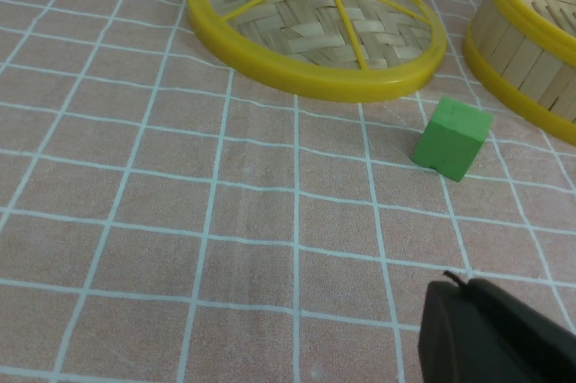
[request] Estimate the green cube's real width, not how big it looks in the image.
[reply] About 0.035 metres
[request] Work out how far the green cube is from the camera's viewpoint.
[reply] About 0.307 metres
